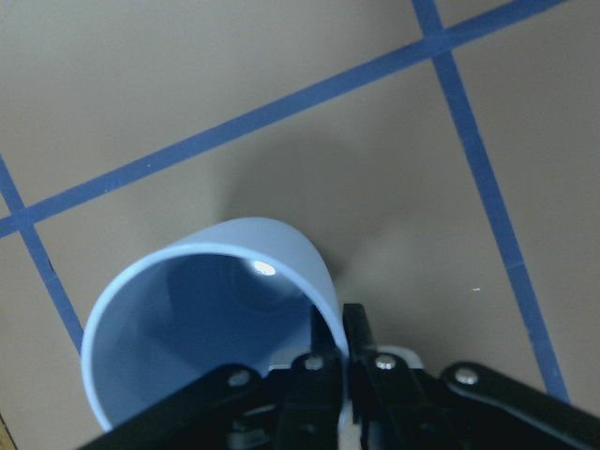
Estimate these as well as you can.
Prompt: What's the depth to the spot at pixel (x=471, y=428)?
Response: Approx. 0.080 m.

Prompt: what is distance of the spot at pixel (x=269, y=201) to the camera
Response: Approx. 0.226 m.

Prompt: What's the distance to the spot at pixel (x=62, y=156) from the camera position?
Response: Approx. 0.232 m.

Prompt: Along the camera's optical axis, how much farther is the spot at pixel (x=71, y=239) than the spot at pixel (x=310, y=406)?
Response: Approx. 0.136 m.

